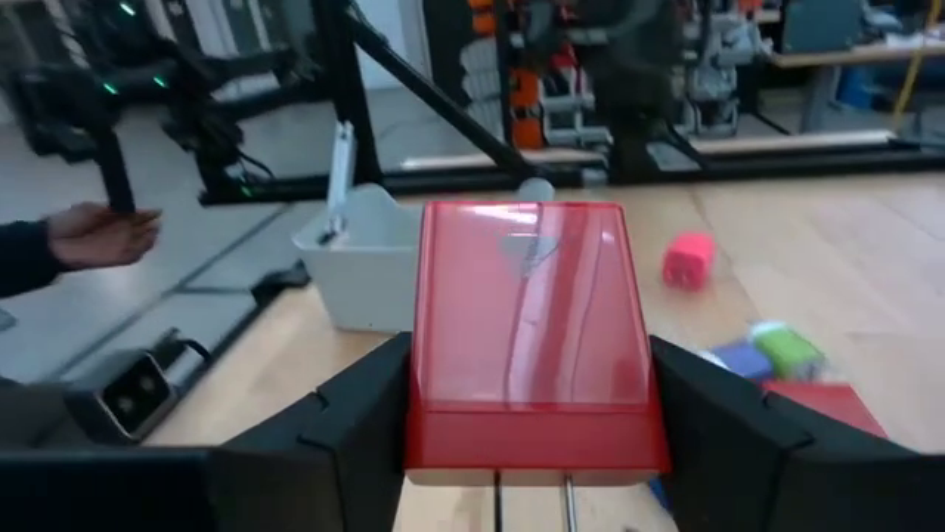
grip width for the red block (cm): 4.5
